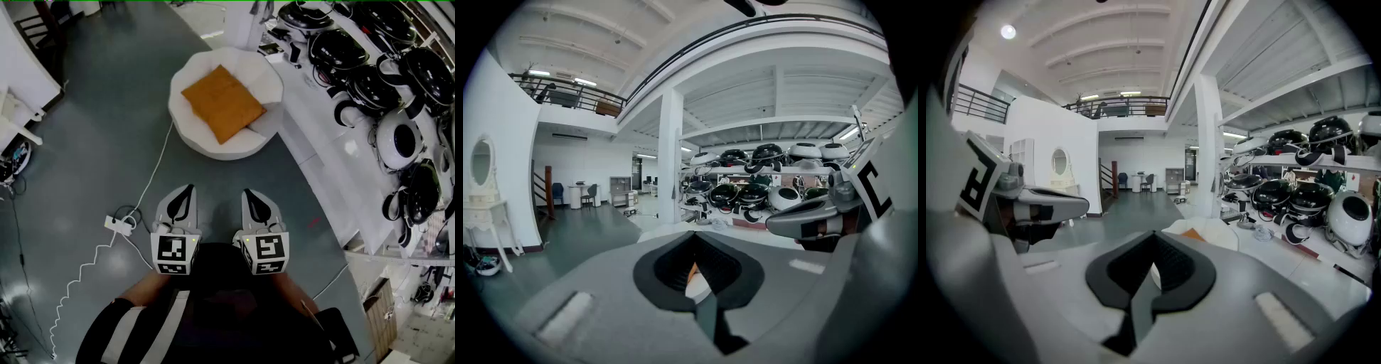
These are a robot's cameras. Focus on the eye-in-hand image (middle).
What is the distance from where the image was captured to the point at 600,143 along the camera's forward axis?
10.189 feet

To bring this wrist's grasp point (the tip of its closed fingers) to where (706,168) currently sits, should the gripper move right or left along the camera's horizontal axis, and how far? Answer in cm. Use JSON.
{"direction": "right", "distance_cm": 13.5}

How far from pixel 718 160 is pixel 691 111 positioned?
1.755 metres

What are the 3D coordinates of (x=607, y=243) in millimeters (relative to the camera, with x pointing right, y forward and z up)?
(-1326, 1304, -1006)

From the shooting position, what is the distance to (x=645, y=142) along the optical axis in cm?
417.0

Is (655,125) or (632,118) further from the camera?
(655,125)

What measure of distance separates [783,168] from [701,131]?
0.857 meters

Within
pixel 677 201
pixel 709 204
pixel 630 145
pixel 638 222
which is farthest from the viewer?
pixel 630 145

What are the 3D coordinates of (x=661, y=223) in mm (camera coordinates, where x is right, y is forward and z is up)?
(-404, 1379, -593)

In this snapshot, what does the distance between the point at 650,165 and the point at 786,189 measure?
5.866m

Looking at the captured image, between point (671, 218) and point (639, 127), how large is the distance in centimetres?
296.2

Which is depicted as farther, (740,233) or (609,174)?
(609,174)

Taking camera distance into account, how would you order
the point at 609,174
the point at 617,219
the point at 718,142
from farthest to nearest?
the point at 609,174, the point at 617,219, the point at 718,142

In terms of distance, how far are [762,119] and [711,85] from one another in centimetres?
127.3

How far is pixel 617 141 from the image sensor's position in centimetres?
362.0

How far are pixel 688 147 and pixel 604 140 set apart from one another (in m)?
3.261

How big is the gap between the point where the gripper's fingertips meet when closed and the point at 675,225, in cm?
121.7

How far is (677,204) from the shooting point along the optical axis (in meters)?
1.327

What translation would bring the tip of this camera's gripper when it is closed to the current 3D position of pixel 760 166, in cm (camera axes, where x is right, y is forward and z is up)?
(52.9, 64.9, 15.9)

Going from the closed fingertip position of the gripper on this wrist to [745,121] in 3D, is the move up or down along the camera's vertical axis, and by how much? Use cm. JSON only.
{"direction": "up", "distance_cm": 57.1}

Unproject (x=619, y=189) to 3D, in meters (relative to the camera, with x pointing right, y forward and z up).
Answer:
(-2.827, 3.787, -0.339)

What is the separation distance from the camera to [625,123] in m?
2.244

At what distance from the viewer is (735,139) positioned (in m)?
1.314

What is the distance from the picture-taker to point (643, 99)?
170.1 cm

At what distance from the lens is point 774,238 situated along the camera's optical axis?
1018 millimetres

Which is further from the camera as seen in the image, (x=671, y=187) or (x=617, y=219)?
(x=617, y=219)

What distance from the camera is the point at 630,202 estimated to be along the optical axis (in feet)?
12.868
